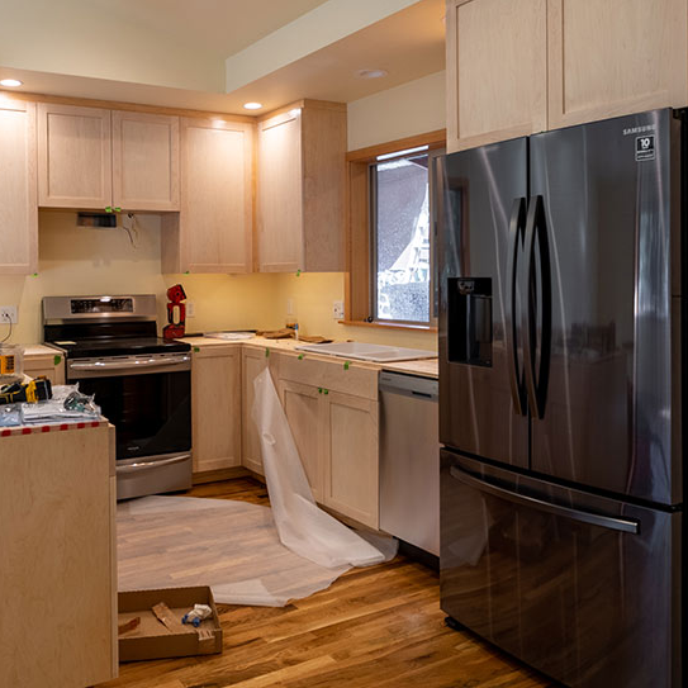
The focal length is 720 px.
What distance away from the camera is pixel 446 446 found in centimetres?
290

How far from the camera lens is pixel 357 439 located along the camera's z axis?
3691 mm

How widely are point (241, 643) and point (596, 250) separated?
6.09 feet

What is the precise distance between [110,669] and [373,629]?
3.43 feet

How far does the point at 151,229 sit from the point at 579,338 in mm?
3306

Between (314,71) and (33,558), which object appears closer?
(33,558)

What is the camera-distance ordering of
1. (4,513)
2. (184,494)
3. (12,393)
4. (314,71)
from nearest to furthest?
(4,513), (12,393), (314,71), (184,494)

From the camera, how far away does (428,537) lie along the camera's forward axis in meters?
3.36

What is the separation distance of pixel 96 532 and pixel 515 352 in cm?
147

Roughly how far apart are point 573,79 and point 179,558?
2.64 m

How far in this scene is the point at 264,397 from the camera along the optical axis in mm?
4188

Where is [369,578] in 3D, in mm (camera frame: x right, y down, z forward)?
(95, 1034, 3373)

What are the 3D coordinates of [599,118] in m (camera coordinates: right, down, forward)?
(0.80, -0.72, 2.35)

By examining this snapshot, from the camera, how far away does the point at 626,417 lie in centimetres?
225

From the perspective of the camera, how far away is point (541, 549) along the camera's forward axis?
2.54m

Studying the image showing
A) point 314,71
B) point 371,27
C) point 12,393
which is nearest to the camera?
point 12,393

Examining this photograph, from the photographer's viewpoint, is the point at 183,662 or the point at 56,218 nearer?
the point at 183,662

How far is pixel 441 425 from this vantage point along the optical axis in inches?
114

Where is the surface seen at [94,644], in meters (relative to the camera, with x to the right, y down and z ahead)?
(-0.77, 0.91, 2.22)

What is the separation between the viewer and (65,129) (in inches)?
160

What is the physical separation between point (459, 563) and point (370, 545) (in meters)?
0.88

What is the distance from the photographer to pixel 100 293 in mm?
4645

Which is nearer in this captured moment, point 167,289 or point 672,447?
point 672,447
